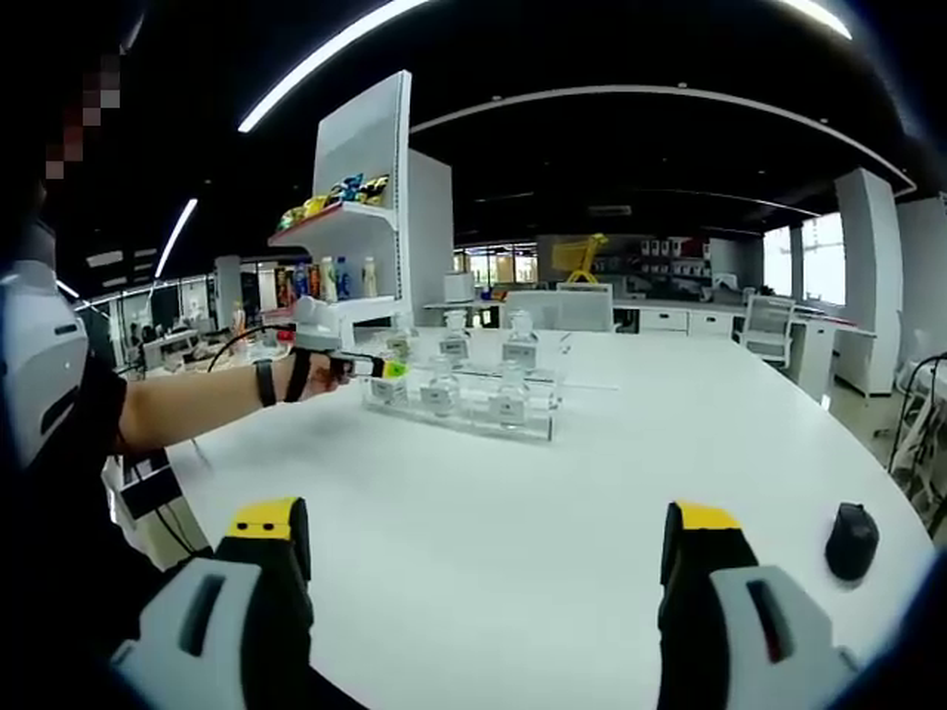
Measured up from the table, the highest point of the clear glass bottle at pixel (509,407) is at 8.5 cm.
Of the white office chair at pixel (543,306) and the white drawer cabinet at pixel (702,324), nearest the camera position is the white office chair.
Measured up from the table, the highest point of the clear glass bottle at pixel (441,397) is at 8.4 cm.
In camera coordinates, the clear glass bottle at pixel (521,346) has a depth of 43.8 cm.
